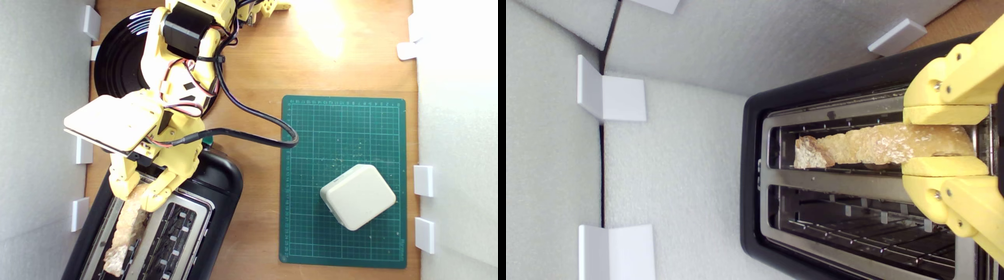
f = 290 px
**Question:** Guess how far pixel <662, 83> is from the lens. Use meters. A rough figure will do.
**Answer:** That's 0.47m.

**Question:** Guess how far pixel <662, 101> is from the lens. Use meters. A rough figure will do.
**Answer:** That's 0.45m.

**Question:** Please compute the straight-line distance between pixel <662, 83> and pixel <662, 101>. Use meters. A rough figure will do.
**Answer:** It's about 0.03m.

